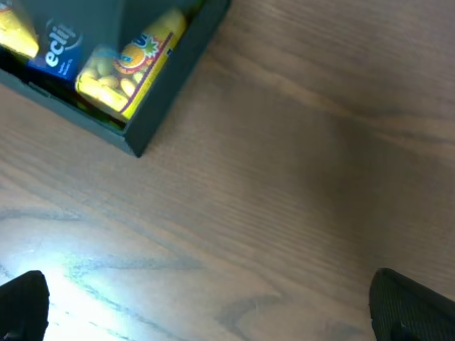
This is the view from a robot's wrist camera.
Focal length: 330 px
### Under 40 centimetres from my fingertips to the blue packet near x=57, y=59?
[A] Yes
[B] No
A

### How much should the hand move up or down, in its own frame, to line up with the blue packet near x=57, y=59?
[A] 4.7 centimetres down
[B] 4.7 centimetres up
B

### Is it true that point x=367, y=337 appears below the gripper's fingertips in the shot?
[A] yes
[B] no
A

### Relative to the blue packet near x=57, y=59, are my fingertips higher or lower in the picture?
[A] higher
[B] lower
B

